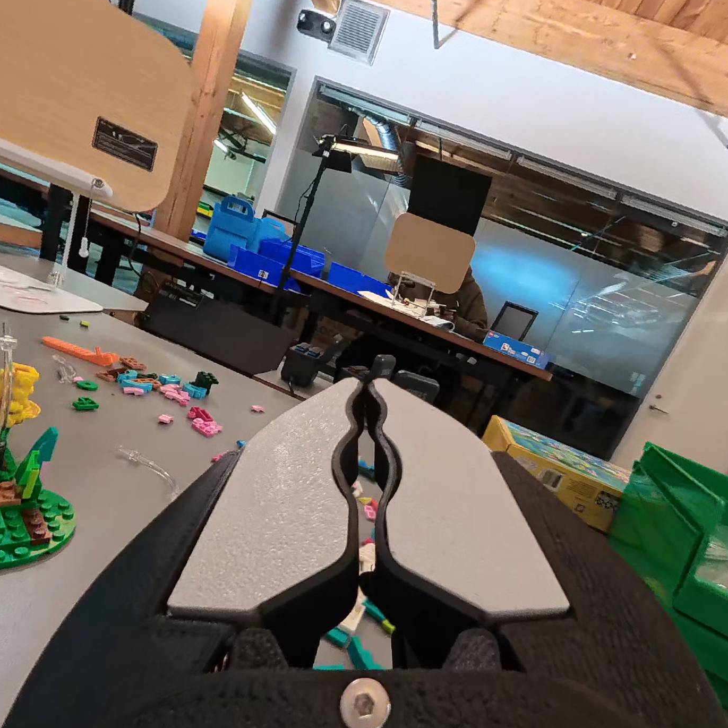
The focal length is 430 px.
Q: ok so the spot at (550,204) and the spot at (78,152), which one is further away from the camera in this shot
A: The spot at (550,204).
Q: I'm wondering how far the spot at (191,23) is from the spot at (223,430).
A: Roughly 4.75 m.
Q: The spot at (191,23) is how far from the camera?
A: Roughly 3.96 m.
